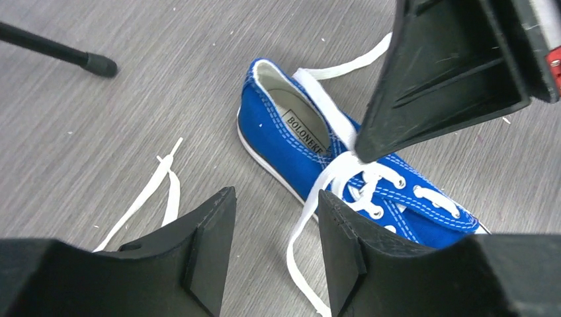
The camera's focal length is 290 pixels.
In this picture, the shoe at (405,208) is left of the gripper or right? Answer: right
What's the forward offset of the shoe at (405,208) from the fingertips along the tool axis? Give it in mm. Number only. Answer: 23
